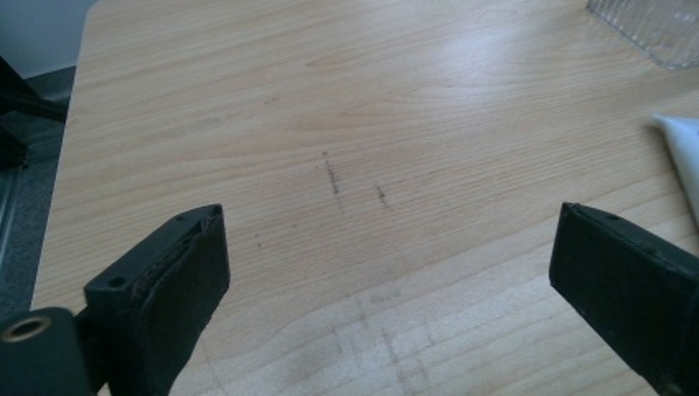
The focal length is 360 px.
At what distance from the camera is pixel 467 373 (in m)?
0.132

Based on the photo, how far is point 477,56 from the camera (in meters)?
0.234

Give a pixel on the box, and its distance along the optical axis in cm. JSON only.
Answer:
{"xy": [652, 28], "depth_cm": 21.5}

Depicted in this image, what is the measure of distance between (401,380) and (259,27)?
0.858ft

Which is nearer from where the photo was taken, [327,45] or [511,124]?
[511,124]

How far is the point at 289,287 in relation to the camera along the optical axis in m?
0.158

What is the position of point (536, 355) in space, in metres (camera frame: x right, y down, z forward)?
(0.070, 0.059, 0.133)

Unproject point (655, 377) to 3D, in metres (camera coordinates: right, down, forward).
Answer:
(0.058, 0.034, 0.067)

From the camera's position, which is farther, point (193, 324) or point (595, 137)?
point (595, 137)

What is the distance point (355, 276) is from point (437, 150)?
83 mm

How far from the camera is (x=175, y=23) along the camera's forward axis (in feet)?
0.955

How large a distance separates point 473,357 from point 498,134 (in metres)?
0.118

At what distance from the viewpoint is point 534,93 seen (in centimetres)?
21.1

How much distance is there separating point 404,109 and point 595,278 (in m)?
0.152

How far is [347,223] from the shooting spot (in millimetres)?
173

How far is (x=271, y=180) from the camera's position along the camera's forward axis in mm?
192

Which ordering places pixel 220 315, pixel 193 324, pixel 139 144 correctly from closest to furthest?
1. pixel 193 324
2. pixel 220 315
3. pixel 139 144

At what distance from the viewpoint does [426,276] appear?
0.155 meters
